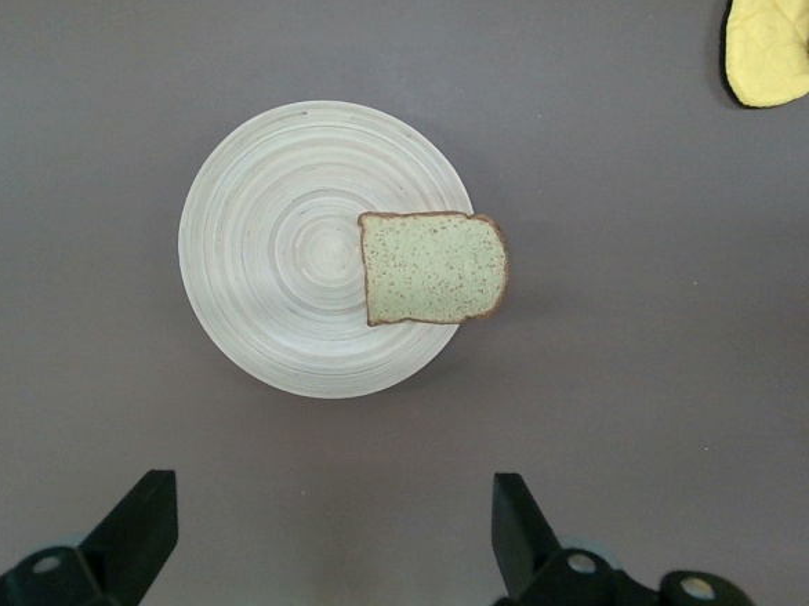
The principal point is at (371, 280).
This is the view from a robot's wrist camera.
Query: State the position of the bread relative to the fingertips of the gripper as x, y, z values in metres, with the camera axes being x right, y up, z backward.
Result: [0.074, 0.075, -0.354]
